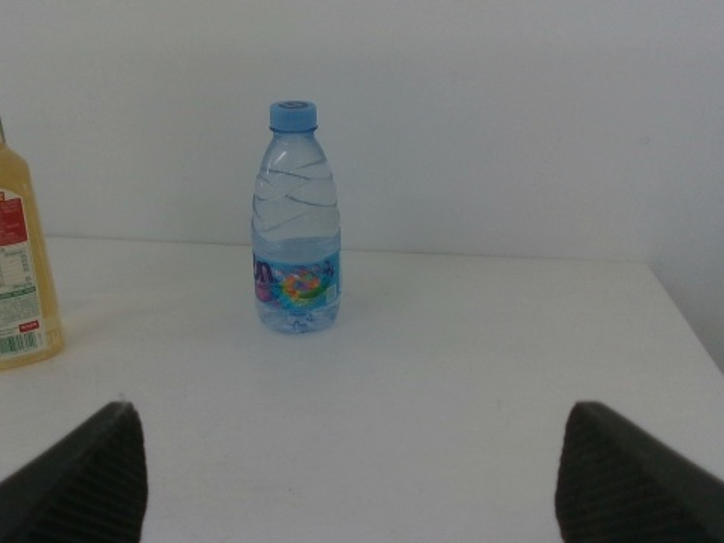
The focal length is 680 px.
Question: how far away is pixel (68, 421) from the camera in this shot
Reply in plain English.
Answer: Maybe 15.9 in.

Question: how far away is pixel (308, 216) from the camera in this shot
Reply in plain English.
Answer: Maybe 18.2 in.

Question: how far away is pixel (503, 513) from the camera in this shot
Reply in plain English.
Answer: Maybe 14.0 in.

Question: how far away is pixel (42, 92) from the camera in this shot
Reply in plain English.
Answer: Maybe 23.8 in.

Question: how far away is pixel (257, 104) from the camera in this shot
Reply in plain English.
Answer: Maybe 23.4 in.

